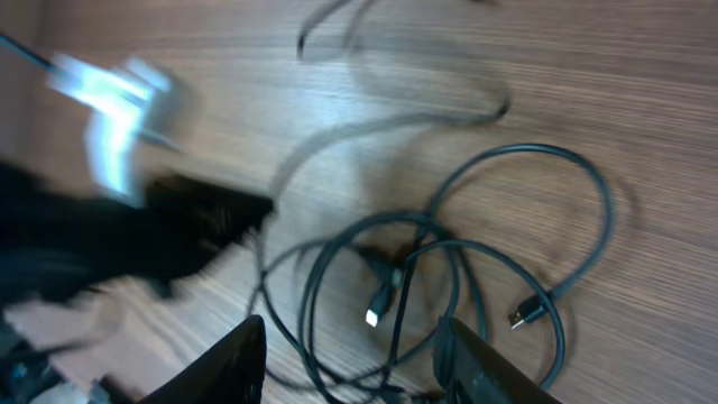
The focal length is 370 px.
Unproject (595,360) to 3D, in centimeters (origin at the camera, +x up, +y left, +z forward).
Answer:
(-11.3, -17.0, 25.5)

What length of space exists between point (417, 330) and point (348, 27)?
294mm

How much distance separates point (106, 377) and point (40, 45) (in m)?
0.59

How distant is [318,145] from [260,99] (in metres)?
0.10

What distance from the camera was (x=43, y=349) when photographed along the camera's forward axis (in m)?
0.61

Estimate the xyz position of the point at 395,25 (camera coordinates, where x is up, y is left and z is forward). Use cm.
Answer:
(16.3, -3.7, 33.7)

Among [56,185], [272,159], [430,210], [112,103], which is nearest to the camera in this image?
[112,103]

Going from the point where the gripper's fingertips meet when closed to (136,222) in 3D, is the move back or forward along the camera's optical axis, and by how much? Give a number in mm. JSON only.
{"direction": "forward", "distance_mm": 102}

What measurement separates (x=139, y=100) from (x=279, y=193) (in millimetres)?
202

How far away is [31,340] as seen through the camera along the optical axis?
0.63 meters

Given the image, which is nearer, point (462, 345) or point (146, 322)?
point (462, 345)

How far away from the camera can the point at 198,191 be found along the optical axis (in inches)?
8.82

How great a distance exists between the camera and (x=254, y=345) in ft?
0.27

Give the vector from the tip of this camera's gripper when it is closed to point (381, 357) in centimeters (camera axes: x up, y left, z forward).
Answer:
(-10.7, -2.4, 23.5)

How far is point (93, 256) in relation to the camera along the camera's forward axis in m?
0.18

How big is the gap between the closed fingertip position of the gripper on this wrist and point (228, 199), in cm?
16.3

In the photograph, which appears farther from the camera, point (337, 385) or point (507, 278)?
point (337, 385)

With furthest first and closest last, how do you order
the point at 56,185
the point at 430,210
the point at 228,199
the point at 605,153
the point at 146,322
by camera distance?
the point at 56,185 > the point at 146,322 > the point at 430,210 > the point at 605,153 > the point at 228,199

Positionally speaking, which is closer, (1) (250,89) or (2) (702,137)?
(2) (702,137)

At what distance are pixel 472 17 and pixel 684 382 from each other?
0.30 metres

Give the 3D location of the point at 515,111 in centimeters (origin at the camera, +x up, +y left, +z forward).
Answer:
(7.0, -12.6, 28.6)

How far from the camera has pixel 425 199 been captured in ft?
1.04

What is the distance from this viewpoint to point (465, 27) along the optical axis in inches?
12.08

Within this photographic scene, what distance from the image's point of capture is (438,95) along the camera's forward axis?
0.32 m

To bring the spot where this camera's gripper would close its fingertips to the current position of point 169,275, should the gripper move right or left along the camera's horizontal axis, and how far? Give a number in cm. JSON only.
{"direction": "left", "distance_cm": 10.8}

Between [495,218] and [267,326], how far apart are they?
26.0 cm

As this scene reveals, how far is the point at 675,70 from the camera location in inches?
9.49
